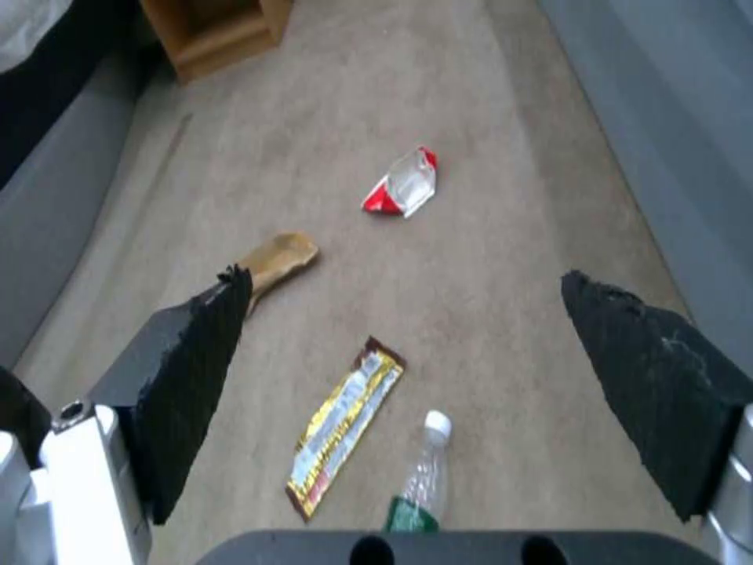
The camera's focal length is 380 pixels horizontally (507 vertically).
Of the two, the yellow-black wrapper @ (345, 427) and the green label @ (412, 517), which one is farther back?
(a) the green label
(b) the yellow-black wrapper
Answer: b
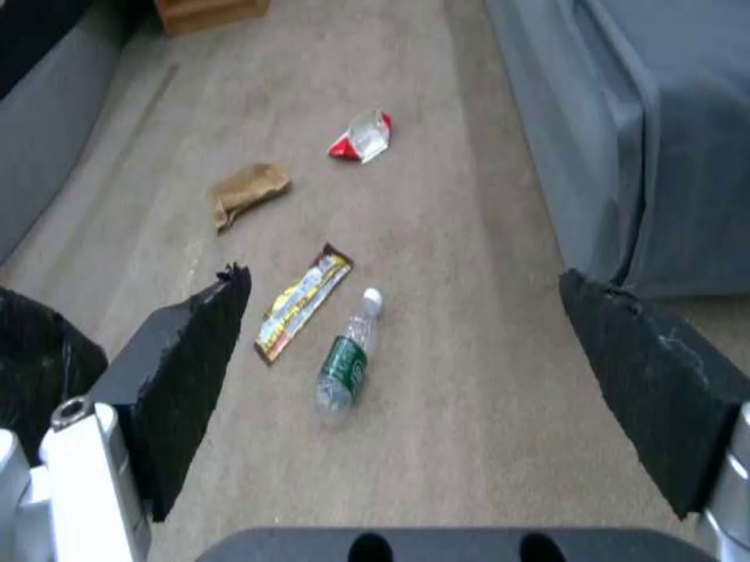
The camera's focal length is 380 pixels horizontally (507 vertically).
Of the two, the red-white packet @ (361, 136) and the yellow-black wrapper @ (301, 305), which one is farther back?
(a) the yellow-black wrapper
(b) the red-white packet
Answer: b
